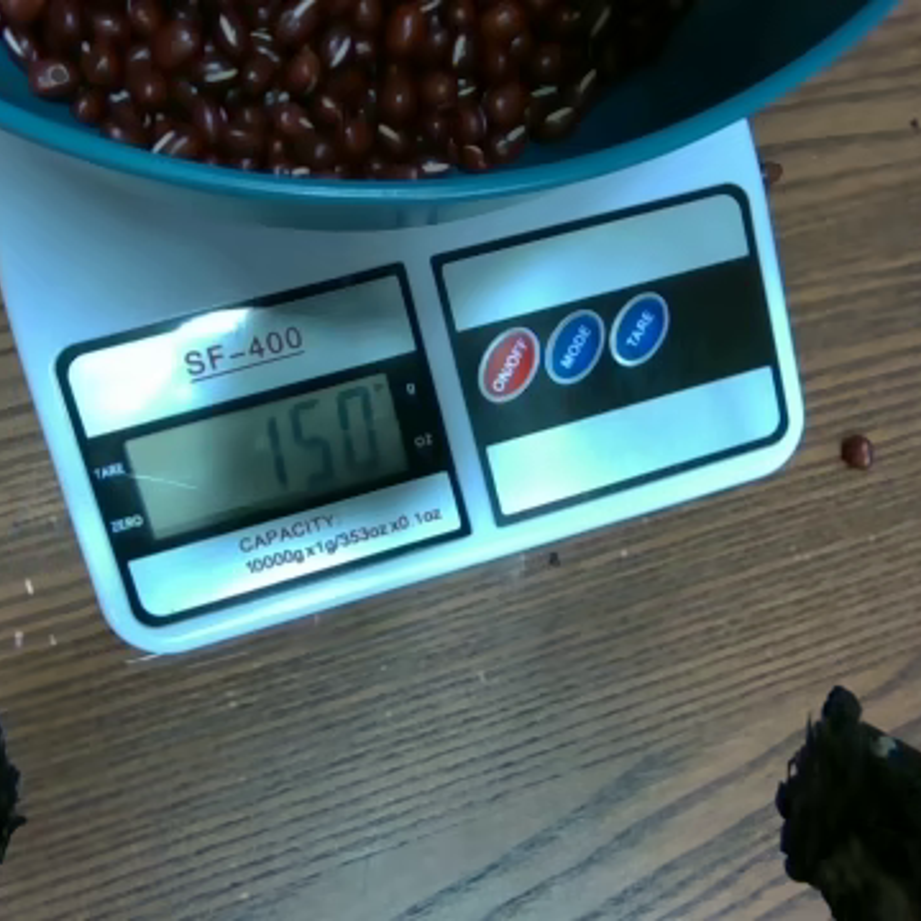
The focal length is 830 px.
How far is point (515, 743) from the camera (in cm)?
18.6
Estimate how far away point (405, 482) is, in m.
0.167
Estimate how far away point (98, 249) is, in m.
0.153
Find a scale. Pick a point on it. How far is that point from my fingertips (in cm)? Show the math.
Where the fingertips would meet: pixel (413, 757), depth ≈ 9.5 cm
Scale: pixel (351, 410), depth ≈ 16.3 cm
Forward = object depth − fingertip depth = 16.3 − 9.5 = 6.8 cm
Right of the fingertips ≈ -1.3 cm
Down from the fingertips ≈ -4.4 cm
Total distance = √(forward² + right² + down²) = √(6.8² + (-1.3)² + (-4.4)²) = 8.2 cm
